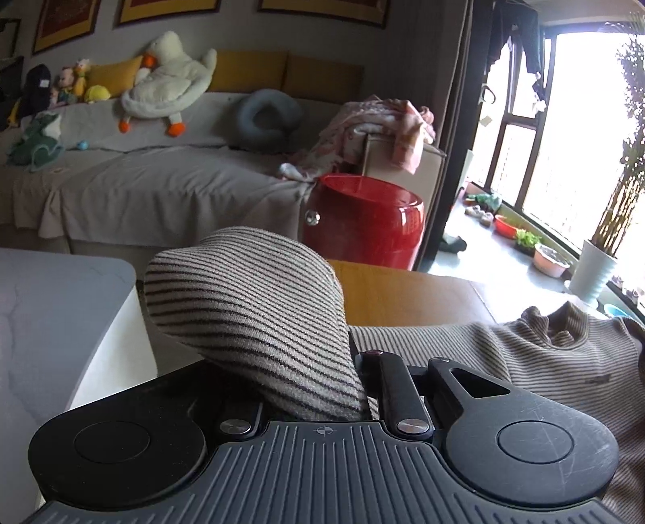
lens-to-table near x=403, y=290 distance: 0.34 m
lens-to-plush goose near x=169, y=77 distance: 1.17 m
the surface at x=527, y=79 or the surface at x=287, y=149 in front: the surface at x=287, y=149
